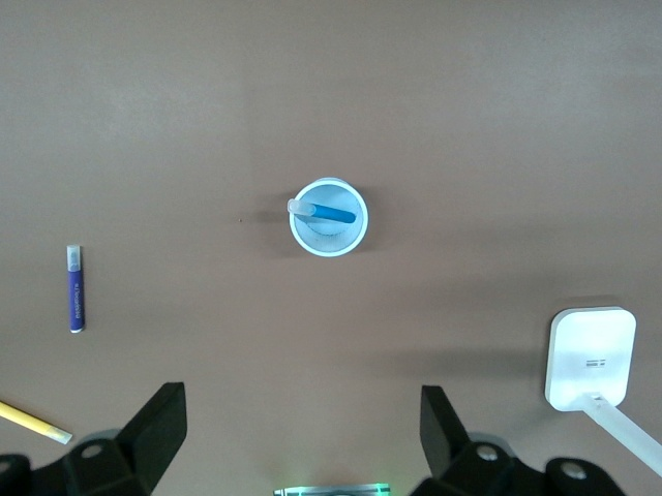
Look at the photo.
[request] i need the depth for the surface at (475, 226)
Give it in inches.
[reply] Depth: 22.1 in.
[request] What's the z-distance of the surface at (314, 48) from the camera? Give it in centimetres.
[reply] Roughly 50.5 cm from the viewpoint.
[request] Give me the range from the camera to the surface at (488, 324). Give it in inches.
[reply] Close to 23.6 in.
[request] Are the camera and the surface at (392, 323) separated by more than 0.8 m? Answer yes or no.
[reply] no
